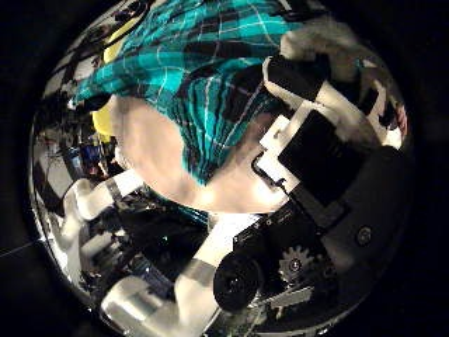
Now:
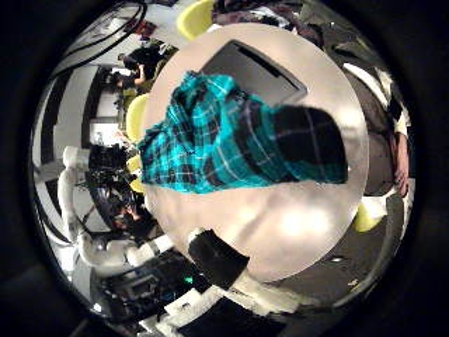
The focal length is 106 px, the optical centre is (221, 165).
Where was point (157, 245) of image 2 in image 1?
[118, 184]
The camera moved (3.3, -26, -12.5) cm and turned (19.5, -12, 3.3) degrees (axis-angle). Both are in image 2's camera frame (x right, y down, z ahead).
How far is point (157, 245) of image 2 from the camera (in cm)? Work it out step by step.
In image 1: (118, 184)
Lens distortion: too large to triangulate
Estimated depth ~ 46.7 cm
